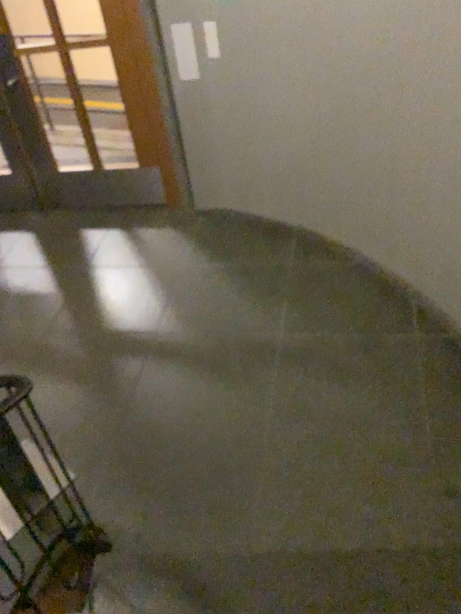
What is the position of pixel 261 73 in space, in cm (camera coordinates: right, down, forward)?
(18, -138, 350)

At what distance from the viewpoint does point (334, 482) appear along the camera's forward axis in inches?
97.8

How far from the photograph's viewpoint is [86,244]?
4.28m

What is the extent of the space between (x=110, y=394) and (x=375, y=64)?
2.11 meters

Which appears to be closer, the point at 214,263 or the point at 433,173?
the point at 433,173

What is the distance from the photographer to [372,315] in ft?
10.7

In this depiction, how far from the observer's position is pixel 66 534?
2.23 meters

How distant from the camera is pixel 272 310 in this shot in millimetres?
3422

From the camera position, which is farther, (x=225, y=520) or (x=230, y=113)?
(x=230, y=113)

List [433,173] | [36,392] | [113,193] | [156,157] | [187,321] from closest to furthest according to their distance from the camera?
[433,173], [36,392], [187,321], [156,157], [113,193]

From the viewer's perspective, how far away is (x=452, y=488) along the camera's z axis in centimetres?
238

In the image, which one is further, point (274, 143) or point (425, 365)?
point (274, 143)

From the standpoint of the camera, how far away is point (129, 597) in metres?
2.04

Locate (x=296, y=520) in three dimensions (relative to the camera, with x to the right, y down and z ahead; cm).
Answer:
(26, 86, 236)

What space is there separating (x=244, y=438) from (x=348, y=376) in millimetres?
622

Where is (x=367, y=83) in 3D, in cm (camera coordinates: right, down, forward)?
(69, -112, 297)

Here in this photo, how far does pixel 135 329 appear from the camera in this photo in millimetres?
3444

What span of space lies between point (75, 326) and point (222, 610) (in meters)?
2.05

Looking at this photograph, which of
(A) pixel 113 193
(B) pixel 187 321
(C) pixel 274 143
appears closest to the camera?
(B) pixel 187 321

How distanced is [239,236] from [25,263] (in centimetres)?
152

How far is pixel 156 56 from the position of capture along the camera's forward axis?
3755mm

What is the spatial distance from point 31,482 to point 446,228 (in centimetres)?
218

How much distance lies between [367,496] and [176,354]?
1301mm
